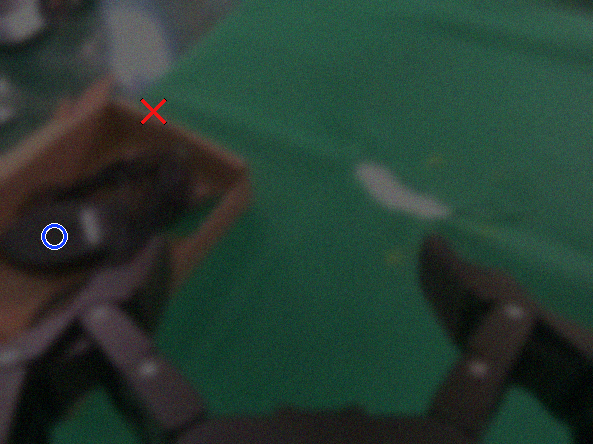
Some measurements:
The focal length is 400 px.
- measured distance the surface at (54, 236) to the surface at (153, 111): 195 millimetres
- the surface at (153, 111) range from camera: 455 millimetres
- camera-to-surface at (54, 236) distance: 324 millimetres
